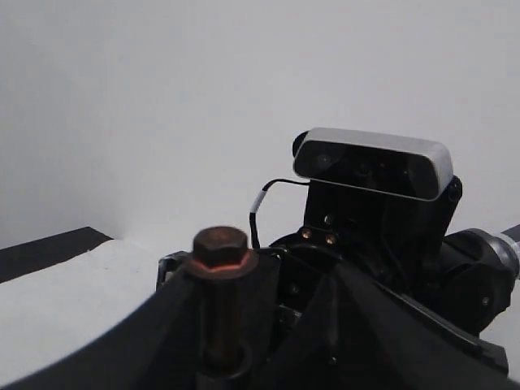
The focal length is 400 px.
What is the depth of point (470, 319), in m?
0.263
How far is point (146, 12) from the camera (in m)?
0.730
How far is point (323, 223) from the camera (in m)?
0.223
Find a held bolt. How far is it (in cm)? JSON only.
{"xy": [220, 254], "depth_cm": 10.5}
